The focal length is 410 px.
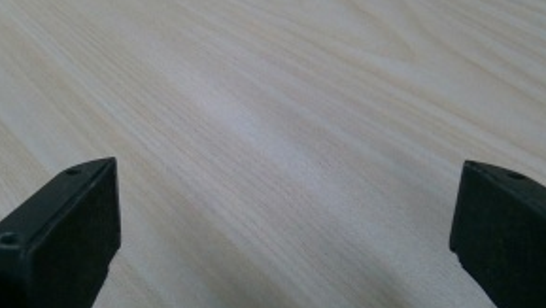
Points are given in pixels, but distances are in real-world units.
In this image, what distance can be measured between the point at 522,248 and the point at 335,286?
6.0 centimetres

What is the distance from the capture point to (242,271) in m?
0.129

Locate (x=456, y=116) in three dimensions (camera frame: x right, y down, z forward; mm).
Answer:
(67, -14, 156)

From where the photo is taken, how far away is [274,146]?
15.1cm

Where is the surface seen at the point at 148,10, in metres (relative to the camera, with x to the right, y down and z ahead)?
(-0.059, -0.068, 0.188)

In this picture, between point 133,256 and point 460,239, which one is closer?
point 460,239

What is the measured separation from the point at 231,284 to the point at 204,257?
1.2 centimetres

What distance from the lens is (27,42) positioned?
0.591ft

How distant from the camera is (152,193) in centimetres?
14.2

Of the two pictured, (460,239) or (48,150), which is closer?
(460,239)

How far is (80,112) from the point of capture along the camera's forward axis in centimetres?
16.0

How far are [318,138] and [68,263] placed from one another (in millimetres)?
101

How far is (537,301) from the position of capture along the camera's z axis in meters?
0.074

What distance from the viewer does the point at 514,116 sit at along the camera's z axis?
15.5 cm

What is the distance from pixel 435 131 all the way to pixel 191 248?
0.314ft

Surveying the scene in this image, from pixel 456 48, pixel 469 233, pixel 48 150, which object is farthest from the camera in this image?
pixel 456 48

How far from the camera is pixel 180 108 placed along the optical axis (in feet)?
0.525

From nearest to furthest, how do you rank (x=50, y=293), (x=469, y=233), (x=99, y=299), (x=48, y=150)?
(x=50, y=293) < (x=469, y=233) < (x=99, y=299) < (x=48, y=150)

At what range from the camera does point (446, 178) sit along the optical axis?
0.144 m

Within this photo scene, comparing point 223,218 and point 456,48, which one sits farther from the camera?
point 456,48

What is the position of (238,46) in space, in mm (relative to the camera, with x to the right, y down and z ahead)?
(-15, -46, 176)

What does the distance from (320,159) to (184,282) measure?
62mm

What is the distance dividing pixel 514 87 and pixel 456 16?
1.64 inches
